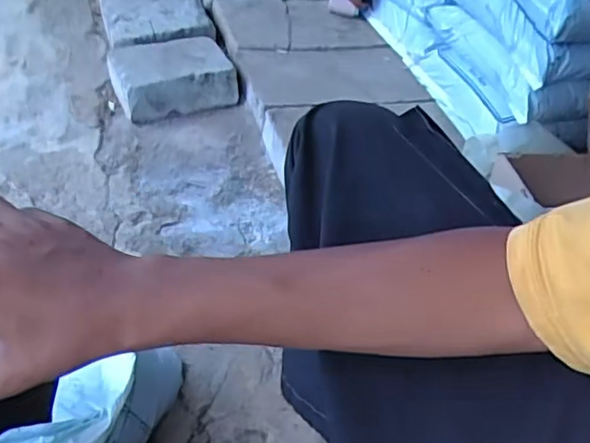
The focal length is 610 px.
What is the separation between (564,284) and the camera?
0.318 m

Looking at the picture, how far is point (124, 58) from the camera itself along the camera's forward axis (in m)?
1.019

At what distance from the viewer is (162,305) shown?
0.333m

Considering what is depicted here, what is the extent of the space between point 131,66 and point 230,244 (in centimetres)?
37.6

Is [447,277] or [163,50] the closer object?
[447,277]

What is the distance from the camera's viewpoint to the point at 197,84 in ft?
3.350

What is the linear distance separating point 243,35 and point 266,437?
29.82 inches

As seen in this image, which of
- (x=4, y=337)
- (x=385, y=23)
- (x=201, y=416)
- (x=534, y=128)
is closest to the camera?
(x=4, y=337)

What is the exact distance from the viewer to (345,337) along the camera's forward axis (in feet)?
1.180

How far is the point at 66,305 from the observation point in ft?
1.063

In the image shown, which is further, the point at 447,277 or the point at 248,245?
the point at 248,245

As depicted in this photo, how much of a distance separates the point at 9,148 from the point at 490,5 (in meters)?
0.796

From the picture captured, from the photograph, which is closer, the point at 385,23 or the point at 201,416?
the point at 201,416

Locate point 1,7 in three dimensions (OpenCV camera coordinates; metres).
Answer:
(-0.600, -0.436, 1.255)

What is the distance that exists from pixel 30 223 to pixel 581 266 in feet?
1.002

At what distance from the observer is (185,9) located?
117.7cm

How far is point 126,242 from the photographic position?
0.832 metres

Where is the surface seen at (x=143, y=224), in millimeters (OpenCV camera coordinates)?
(-211, 4, 853)

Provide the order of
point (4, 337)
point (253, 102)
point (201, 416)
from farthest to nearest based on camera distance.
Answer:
point (253, 102), point (201, 416), point (4, 337)

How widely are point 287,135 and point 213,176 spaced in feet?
0.440

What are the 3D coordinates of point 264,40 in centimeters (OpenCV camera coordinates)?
(-5.8, -34.1, 115.7)

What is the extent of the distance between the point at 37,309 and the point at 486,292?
0.810 feet

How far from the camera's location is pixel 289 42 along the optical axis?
1192 millimetres
